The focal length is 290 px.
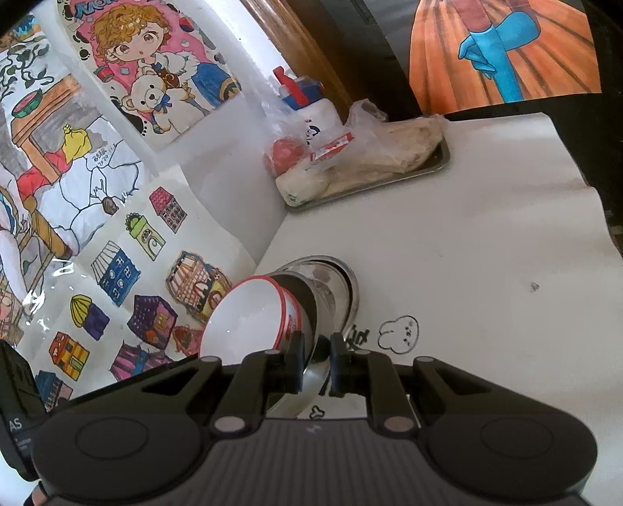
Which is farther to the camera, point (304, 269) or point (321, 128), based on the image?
point (321, 128)

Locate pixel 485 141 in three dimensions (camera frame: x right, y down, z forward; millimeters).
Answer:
(275, -208, 372)

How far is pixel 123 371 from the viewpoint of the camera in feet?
0.907

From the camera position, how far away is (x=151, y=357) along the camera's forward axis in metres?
0.308

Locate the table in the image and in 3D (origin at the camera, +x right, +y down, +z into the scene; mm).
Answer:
(447, 241), at (149, -33, 300)

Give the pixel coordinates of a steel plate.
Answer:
(307, 380)

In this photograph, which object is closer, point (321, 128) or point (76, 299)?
point (76, 299)

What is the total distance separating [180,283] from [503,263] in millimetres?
387

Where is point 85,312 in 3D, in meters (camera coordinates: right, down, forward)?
(-0.259, 0.047, 0.247)

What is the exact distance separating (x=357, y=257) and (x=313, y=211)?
0.554 ft

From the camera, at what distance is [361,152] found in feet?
1.366

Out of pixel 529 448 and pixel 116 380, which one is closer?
pixel 529 448

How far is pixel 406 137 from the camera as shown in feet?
1.282

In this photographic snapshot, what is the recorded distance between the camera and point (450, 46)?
0.500 m

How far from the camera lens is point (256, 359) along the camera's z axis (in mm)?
91

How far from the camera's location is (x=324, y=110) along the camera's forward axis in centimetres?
48.4

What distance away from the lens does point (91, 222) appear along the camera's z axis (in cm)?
26.2

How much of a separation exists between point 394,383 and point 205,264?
36.9 centimetres

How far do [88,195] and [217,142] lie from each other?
23.7 cm
